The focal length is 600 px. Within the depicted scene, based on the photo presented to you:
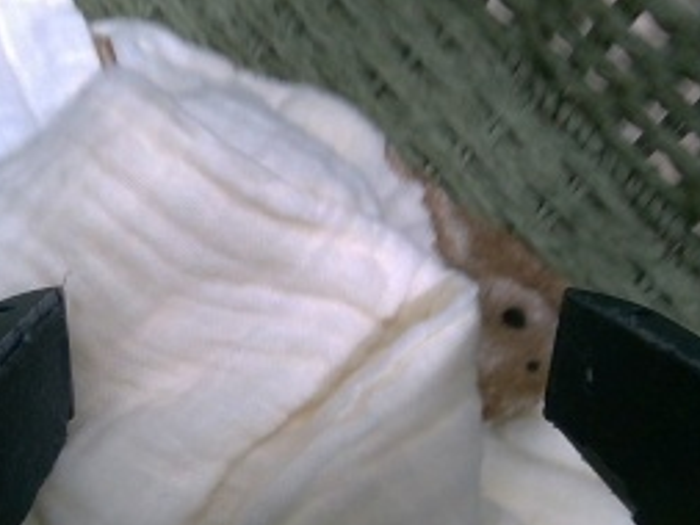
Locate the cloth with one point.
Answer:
[225,396]

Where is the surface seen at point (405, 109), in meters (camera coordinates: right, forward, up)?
(0.013, 0.150, 0.037)

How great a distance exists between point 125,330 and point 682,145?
0.377 feet

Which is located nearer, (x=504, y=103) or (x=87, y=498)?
(x=87, y=498)

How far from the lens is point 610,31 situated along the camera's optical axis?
12.7cm

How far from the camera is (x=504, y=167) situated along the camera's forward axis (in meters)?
0.150

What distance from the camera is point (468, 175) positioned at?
148 millimetres

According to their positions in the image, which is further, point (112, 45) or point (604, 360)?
point (112, 45)

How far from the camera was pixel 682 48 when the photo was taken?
0.119 meters

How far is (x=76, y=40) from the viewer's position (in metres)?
0.124

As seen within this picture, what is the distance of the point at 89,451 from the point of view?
9.2cm

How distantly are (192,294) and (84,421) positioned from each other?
0.028 meters

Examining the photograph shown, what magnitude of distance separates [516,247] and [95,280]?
0.089 metres

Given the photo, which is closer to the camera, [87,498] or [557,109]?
[87,498]

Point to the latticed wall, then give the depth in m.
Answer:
(670, 103), 0.128 m

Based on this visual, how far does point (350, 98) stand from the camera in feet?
0.486

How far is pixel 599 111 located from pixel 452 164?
33mm

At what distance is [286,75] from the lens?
14.8 cm

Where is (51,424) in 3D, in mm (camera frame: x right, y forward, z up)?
(-45, 84, -24)
